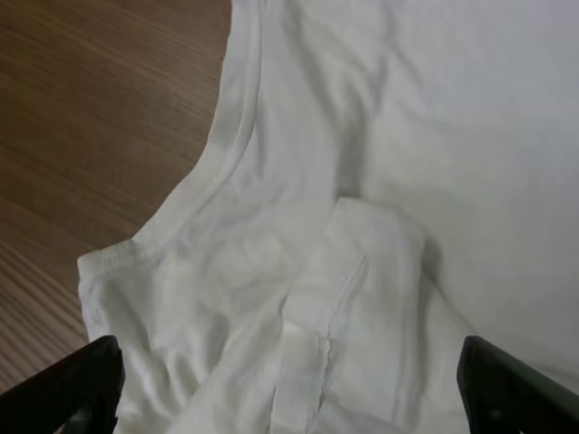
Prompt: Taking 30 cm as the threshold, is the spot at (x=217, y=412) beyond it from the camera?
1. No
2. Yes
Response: 1

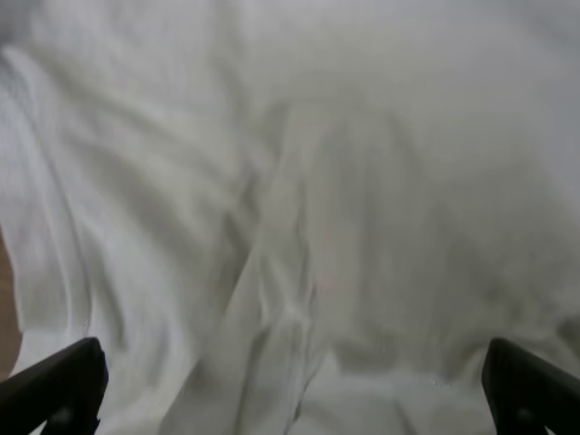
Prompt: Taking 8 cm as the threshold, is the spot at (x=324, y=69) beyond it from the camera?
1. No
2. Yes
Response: 2

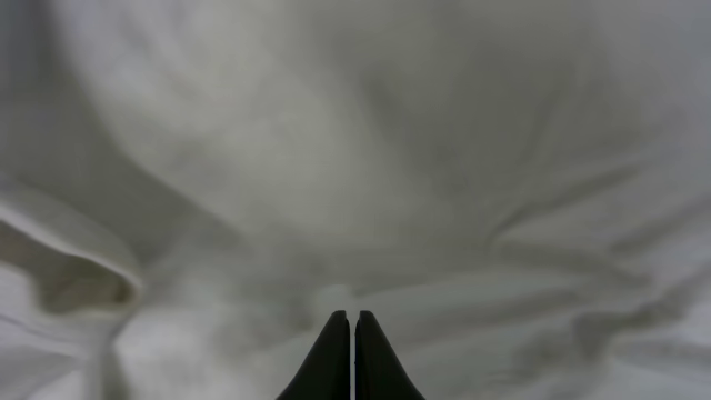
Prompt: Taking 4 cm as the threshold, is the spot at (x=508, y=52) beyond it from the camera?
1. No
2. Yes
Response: 2

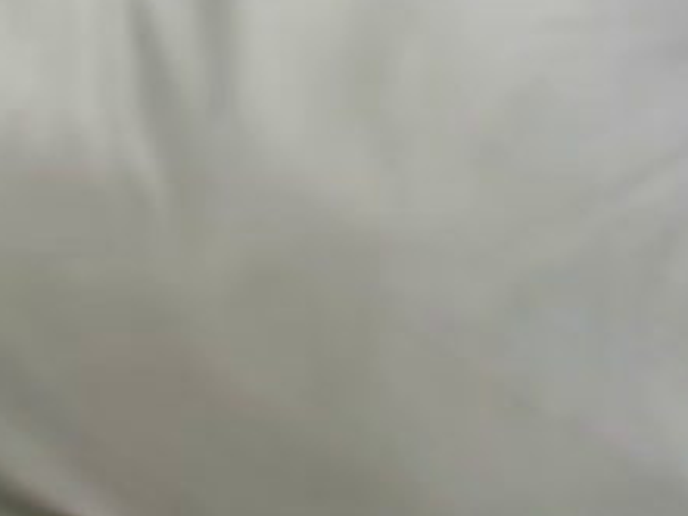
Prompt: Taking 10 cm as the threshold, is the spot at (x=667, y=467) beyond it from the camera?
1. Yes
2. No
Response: 1

